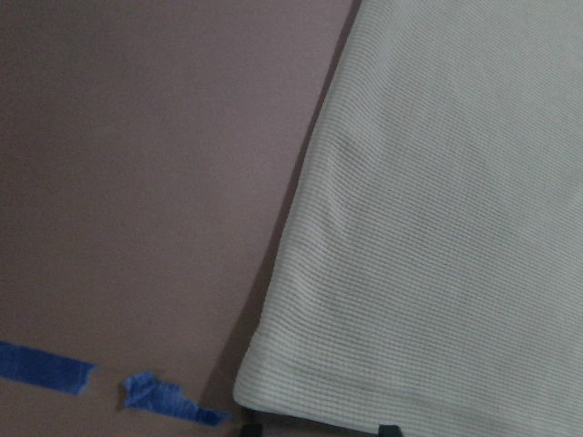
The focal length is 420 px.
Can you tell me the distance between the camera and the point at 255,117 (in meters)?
0.165

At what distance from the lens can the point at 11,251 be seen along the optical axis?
0.130 m

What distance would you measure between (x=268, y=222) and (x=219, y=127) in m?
0.040

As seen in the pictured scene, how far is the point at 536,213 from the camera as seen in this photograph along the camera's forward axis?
215 mm

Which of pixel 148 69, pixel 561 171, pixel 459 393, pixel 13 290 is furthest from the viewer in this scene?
pixel 561 171

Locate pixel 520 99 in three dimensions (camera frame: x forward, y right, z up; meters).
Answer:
(0.220, 0.119, 0.063)

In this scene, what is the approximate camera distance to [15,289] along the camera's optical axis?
12.9cm

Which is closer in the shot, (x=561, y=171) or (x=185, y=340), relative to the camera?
(x=185, y=340)

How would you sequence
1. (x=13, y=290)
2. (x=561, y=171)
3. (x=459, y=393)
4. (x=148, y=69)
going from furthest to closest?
(x=561, y=171) → (x=459, y=393) → (x=148, y=69) → (x=13, y=290)

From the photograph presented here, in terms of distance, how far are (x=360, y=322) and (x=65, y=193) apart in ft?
0.383

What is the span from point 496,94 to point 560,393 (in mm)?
152

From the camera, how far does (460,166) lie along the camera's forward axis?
0.199 m

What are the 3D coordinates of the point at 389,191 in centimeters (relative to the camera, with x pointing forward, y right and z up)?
(18.3, 4.2, 1.3)

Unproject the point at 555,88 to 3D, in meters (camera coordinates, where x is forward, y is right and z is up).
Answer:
(0.231, 0.144, 0.073)

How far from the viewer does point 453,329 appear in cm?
18.8

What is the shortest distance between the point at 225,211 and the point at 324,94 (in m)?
0.067

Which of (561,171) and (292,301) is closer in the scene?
(292,301)

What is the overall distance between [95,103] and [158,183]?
0.034 m

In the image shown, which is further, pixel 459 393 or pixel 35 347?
pixel 459 393

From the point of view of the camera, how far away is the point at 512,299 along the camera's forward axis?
20.3 centimetres

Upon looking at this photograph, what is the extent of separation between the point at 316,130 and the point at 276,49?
0.120 feet

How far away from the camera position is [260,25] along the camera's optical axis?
6.69 inches

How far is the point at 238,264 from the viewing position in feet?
0.512
